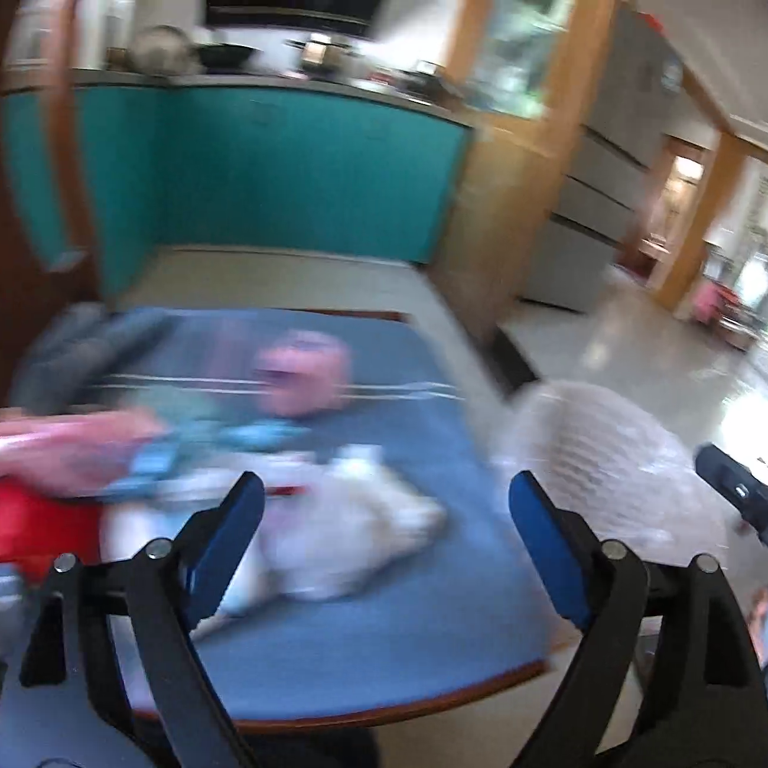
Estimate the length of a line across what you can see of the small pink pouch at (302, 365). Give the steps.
True size ≈ 7.1 cm
Opposite edges: (296, 331), (311, 412)
Size in the image = sqrt((311 - 296)^2 + (412 - 331)^2) = 82 px
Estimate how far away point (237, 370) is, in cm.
33.2
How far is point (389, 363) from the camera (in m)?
0.385
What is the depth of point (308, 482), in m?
0.179
